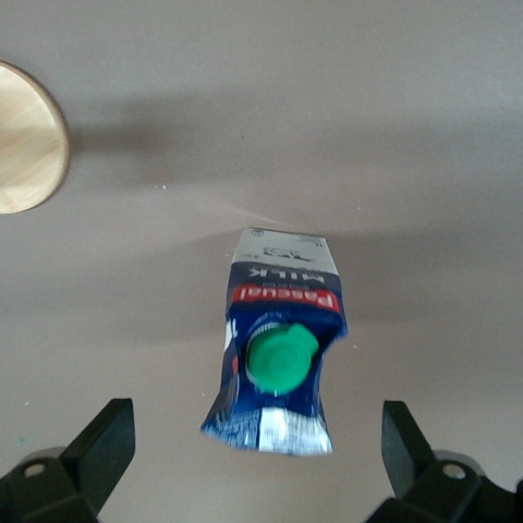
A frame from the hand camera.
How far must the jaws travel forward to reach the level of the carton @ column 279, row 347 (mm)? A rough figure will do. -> 41 mm
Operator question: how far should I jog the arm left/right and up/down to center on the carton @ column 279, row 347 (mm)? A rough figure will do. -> right: 8 mm; up: 20 mm
